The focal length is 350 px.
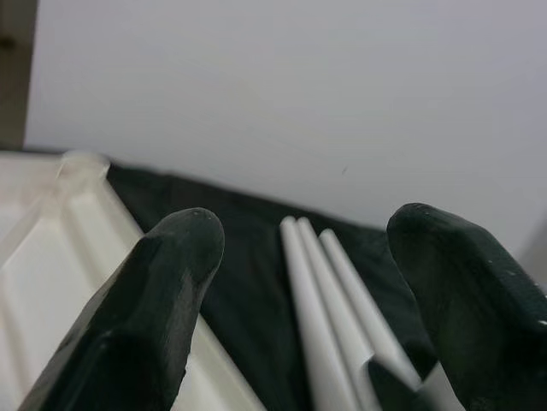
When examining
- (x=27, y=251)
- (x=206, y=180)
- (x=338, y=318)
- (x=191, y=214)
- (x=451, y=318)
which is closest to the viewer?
(x=451, y=318)

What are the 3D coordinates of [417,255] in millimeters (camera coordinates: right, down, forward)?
(34, 13, 87)

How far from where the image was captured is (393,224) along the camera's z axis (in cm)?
9.9

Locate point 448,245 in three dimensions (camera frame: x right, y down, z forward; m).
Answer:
(0.036, 0.009, 0.074)

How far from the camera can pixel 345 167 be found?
2.308 feet

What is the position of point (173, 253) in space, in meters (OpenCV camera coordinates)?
(-0.021, 0.010, 0.071)

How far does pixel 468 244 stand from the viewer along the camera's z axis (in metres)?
0.071

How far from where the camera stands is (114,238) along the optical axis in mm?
408

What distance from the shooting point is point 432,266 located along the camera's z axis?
80 millimetres

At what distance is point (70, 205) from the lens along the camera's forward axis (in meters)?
0.413

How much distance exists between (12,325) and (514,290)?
1.147ft

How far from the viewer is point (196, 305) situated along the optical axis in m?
0.082

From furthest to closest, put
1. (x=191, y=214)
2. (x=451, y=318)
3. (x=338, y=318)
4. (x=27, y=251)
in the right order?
(x=338, y=318) > (x=27, y=251) > (x=191, y=214) > (x=451, y=318)

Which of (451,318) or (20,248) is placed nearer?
(451,318)

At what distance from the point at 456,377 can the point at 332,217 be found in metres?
0.702

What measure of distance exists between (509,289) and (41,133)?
1.838 feet

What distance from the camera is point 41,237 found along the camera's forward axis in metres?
0.367

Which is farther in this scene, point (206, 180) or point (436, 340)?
point (206, 180)

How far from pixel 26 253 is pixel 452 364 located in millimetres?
399

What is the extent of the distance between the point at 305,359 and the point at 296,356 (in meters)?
0.012

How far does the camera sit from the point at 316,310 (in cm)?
45.8

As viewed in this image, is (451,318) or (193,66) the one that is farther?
(193,66)
